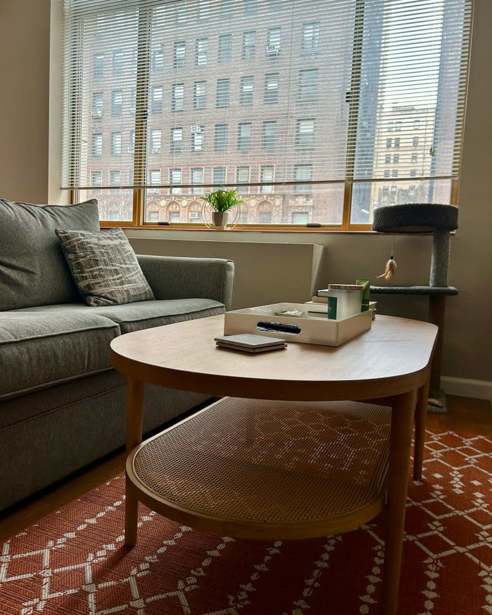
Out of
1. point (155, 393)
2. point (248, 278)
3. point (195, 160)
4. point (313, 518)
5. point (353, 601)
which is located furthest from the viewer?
point (195, 160)

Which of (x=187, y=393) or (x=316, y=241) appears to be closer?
(x=187, y=393)

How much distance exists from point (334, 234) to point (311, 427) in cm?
193

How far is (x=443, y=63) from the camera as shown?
2.77 meters

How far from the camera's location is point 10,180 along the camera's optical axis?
3.89 m

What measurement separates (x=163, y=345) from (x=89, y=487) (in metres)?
0.64

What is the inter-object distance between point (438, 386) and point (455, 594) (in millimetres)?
1592

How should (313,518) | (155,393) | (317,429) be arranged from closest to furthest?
1. (313,518)
2. (317,429)
3. (155,393)

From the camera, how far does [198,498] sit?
34.3 inches

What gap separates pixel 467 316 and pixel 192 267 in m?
1.55

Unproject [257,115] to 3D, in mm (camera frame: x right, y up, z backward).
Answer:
(80, 1283, -3258)

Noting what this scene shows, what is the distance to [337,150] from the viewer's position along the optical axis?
3061mm

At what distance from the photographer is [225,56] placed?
10.9 ft

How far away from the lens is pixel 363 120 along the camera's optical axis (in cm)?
299

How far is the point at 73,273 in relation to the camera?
2.07 meters

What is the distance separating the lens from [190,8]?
11.3ft

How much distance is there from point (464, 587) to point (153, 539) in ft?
2.31

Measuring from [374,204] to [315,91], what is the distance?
816 millimetres

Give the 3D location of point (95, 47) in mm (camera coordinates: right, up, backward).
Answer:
(-1167, 2022, -3787)

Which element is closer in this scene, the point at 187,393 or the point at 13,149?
the point at 187,393

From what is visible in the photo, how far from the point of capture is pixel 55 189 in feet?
12.7

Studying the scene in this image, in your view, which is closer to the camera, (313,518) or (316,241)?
(313,518)

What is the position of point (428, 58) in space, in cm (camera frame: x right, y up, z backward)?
(105, 143, -281)
